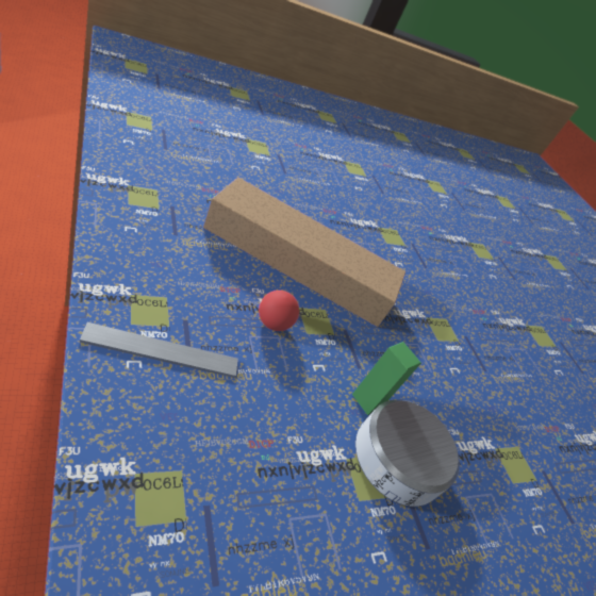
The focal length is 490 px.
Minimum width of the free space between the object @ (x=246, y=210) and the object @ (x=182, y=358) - 5.6 inches
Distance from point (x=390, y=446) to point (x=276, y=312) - 6.2 inches
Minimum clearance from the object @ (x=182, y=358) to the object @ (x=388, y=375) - 4.5 inches
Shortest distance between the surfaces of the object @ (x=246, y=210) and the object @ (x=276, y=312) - 2.3 inches
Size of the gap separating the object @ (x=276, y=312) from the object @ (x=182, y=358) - 1.9 inches
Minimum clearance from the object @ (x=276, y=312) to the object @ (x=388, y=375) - 3.3 inches
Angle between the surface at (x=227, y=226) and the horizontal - 90 deg
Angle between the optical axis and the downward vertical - 50 deg
